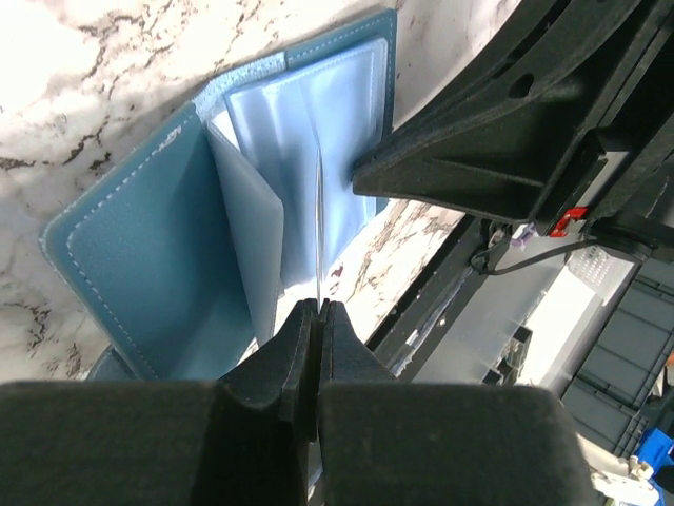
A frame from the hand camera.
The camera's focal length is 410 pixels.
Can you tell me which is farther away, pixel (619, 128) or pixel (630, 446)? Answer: Pixel (630, 446).
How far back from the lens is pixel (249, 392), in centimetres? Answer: 7.0cm.
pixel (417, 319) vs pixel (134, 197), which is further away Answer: Pixel (417, 319).
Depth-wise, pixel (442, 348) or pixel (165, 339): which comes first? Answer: Pixel (165, 339).
